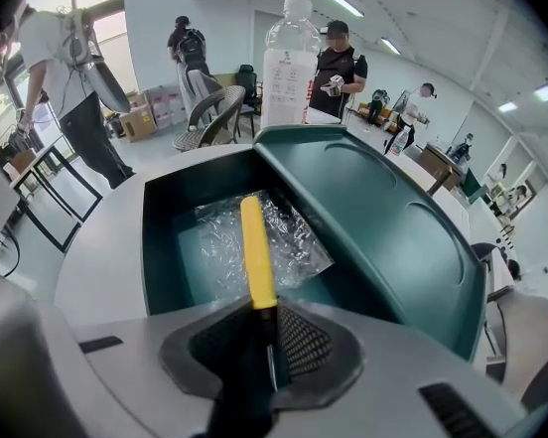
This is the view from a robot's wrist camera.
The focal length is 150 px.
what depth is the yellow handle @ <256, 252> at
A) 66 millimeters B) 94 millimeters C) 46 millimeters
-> B
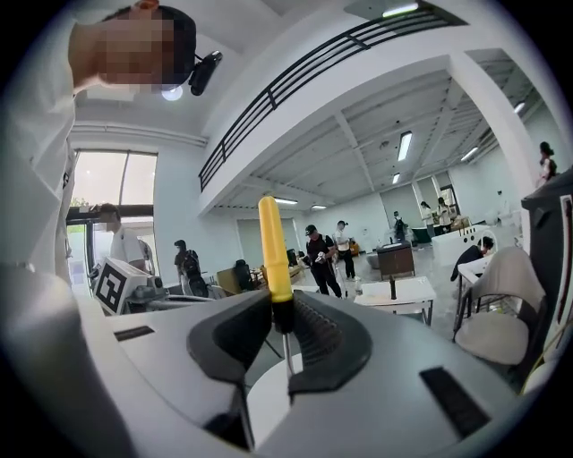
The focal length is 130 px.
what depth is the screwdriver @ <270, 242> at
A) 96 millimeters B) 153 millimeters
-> A
